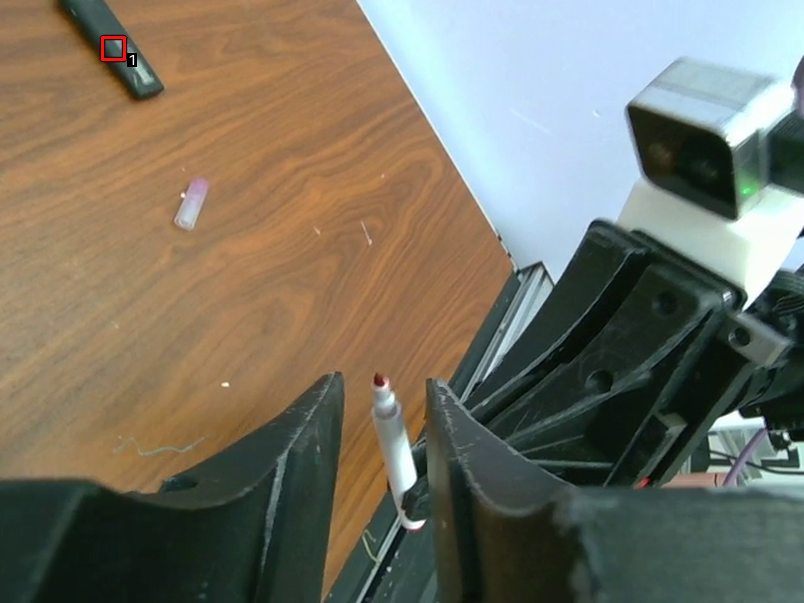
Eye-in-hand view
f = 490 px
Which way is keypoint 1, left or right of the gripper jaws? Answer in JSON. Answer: {"result": "left"}
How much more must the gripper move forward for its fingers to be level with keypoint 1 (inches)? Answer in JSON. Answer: {"result_in": 10.7}
